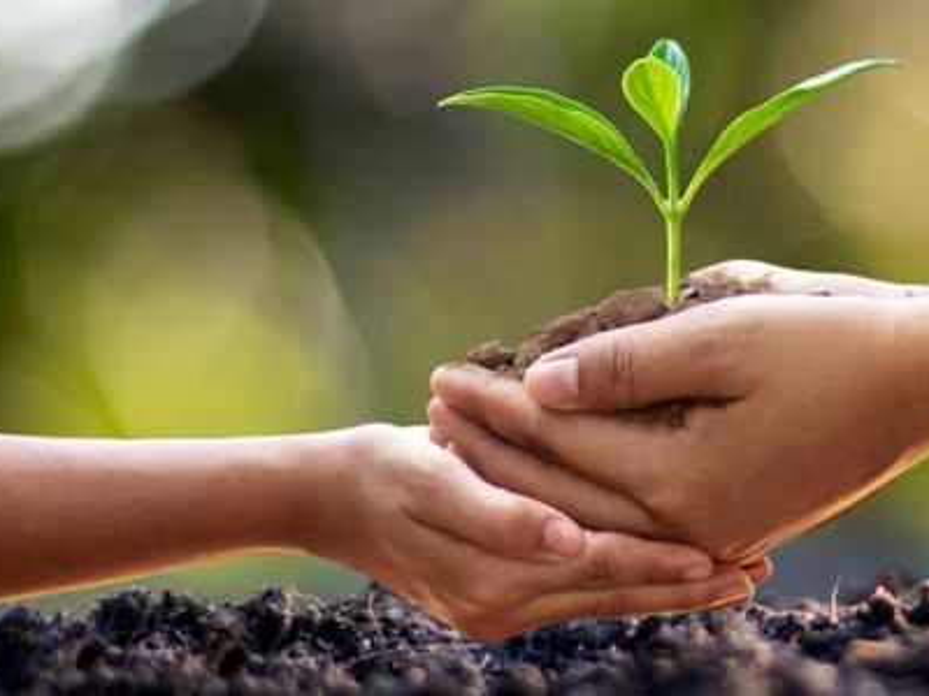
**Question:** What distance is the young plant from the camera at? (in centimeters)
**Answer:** About 73.9 cm

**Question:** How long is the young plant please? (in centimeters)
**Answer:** About 13.8 cm

